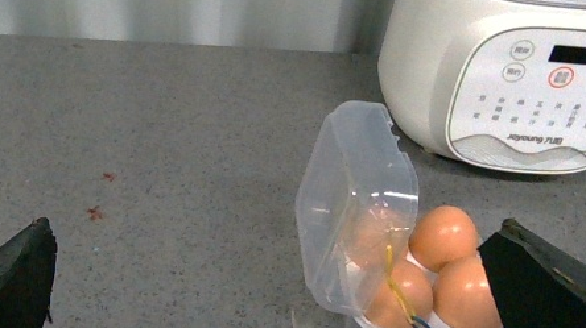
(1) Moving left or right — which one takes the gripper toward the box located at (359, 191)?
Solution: right
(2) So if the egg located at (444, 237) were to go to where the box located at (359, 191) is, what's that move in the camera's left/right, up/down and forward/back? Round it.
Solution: 7 cm left, 4 cm up, 8 cm back
